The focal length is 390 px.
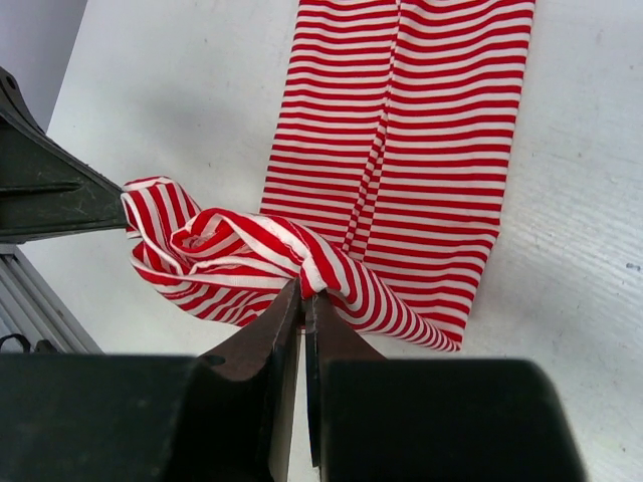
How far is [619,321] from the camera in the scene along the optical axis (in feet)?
0.73

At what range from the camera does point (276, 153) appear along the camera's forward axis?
348mm

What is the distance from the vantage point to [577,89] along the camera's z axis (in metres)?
0.24

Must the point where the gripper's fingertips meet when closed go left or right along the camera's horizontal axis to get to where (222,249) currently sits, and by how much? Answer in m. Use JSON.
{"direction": "left", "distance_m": 0.036}

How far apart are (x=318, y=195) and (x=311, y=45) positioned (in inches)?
5.21

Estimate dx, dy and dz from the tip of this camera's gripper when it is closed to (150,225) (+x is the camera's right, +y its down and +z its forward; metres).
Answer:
(-0.076, -0.027, 0.038)

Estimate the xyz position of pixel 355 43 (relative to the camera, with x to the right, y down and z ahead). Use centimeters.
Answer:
(2.7, -16.6, 31.9)

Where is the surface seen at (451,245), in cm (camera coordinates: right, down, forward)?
(8.9, -0.1, 27.1)

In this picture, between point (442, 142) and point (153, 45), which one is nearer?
point (442, 142)

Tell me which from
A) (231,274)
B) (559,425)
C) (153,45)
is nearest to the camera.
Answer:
(559,425)

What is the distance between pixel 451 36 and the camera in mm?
279

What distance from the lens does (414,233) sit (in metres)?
0.28

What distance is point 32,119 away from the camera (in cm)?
22.5

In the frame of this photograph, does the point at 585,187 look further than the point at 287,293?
Yes

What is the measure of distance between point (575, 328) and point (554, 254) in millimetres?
46

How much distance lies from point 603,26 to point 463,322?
0.654 ft

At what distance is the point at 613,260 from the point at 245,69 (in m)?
0.34

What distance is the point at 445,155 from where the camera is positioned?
0.908 ft

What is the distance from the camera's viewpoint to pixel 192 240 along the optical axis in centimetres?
17.6

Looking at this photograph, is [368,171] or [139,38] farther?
[139,38]

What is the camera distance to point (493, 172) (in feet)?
0.85

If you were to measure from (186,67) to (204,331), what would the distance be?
11.14 inches

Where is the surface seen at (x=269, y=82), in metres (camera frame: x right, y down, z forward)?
(-0.048, -0.152, 0.364)

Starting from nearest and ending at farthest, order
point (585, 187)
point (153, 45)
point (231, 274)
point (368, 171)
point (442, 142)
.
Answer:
point (231, 274), point (585, 187), point (442, 142), point (368, 171), point (153, 45)

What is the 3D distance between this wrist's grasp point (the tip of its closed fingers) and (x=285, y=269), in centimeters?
1.1

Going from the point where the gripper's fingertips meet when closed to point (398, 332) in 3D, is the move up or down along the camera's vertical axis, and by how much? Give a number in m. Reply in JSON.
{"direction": "down", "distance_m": 0.023}

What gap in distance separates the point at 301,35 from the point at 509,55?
176mm
